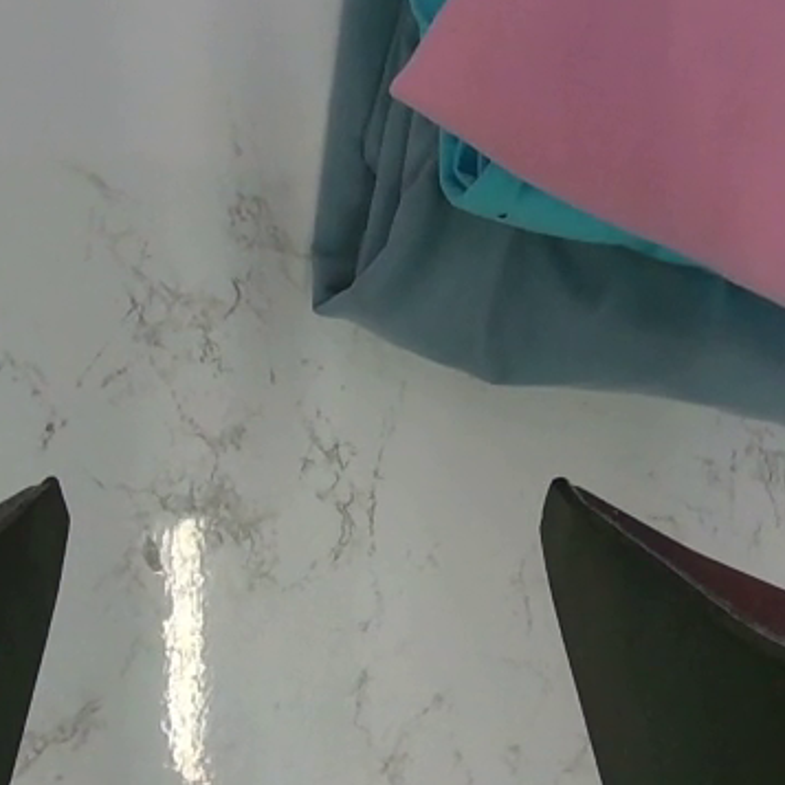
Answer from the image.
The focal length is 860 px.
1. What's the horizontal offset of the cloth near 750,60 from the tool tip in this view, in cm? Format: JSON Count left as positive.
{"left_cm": -12.1}
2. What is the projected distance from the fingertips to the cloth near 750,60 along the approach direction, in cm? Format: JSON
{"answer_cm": 13.3}
